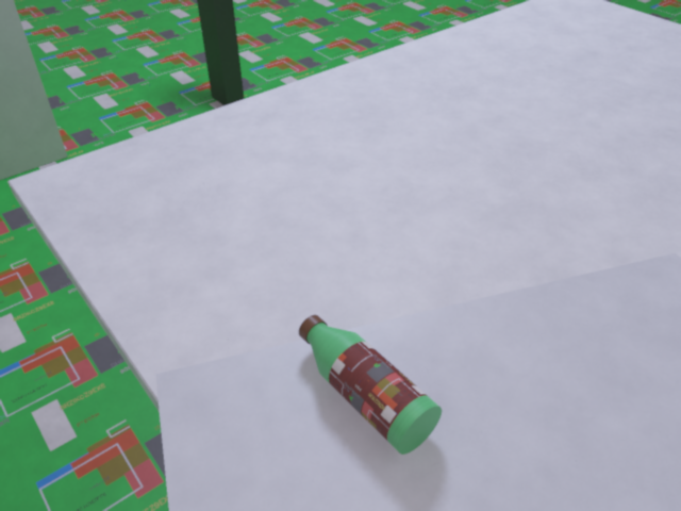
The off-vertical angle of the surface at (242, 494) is 90°.
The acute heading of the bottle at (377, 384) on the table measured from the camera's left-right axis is 50°.
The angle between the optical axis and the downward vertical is 48°.
